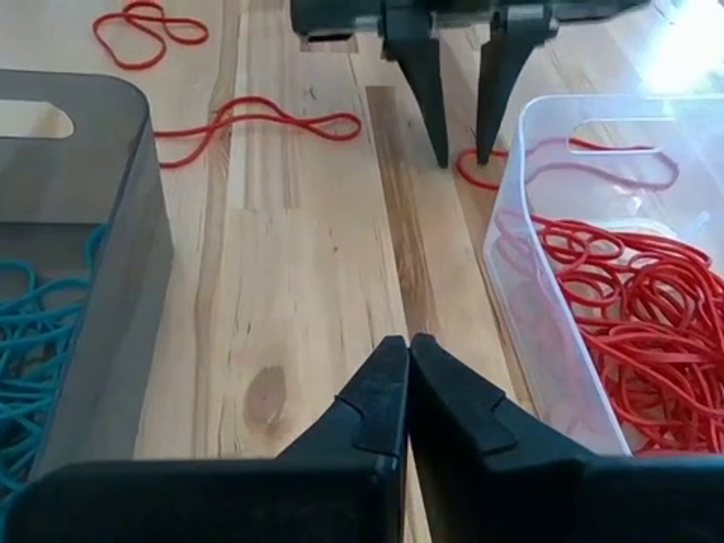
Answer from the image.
Range to the point at (389, 181) (centimeters)? Tell me briefly. -> Somewhere near 28.8 centimeters.
Is the point at (656, 175) located more distant from the camera compared to the point at (539, 288)? -> yes
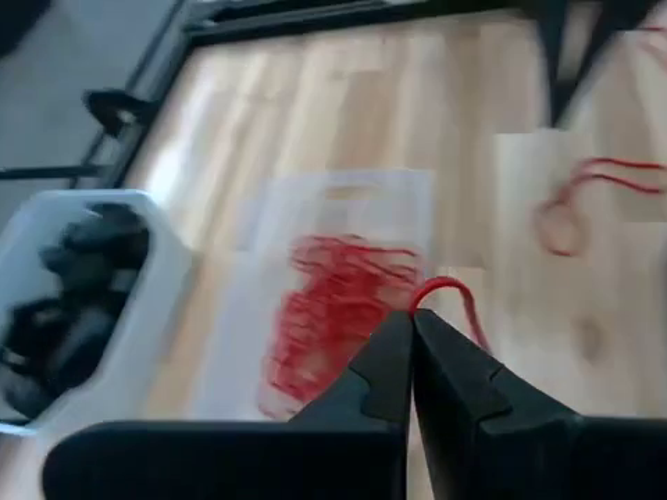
Range to the point at (117, 43) (centimeters)? Tell me briefly. -> Somewhere near 274.5 centimeters.
Is the point at (91, 70) located more distant from the camera compared to the point at (320, 45)? -> yes
